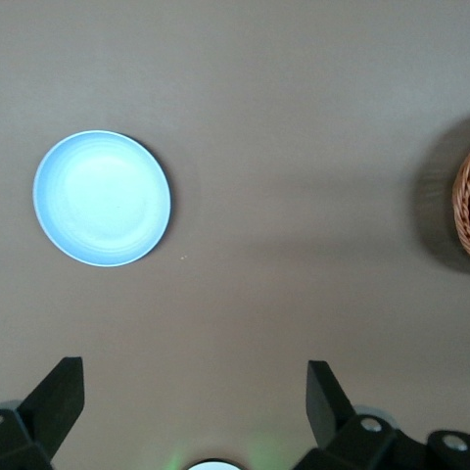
the light blue plate at 102,193 measured width: 20 centimetres.
distance camera to the light blue plate at 102,193: 56 centimetres.
